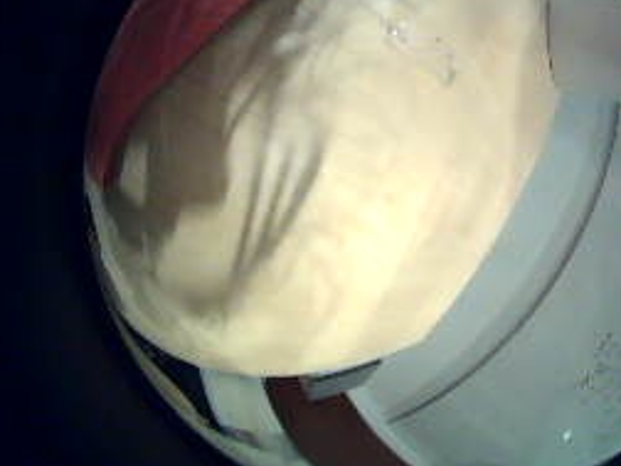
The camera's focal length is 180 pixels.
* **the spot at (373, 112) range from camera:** 0.076 m.
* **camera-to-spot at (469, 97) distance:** 0.068 m.
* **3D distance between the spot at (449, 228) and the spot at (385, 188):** 0.096 m.
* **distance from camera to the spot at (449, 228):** 0.142 m.
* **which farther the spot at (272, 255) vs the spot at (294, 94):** The spot at (272, 255).
